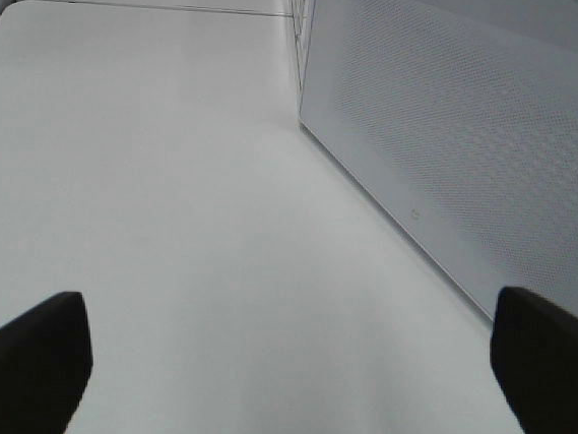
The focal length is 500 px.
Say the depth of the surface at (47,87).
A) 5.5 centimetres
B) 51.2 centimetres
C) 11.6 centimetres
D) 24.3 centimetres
B)
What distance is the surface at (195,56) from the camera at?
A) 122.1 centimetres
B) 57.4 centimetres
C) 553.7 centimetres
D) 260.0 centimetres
B)
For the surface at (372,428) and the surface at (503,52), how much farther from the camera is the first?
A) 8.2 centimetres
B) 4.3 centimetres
B)
